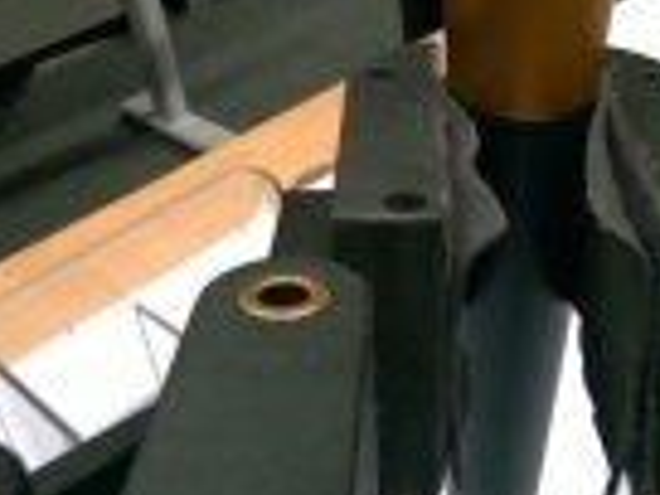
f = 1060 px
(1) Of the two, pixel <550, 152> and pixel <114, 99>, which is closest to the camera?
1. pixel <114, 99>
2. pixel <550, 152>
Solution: 2. pixel <550, 152>
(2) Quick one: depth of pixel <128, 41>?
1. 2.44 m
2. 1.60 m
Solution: 1. 2.44 m
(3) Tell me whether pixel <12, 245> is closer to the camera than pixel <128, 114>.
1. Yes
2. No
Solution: 1. Yes
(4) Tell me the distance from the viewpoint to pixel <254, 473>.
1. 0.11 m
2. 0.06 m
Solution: 2. 0.06 m
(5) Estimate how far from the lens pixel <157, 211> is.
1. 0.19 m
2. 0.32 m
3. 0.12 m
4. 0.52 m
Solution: 4. 0.52 m
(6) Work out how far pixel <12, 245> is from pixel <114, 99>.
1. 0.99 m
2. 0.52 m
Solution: 2. 0.52 m
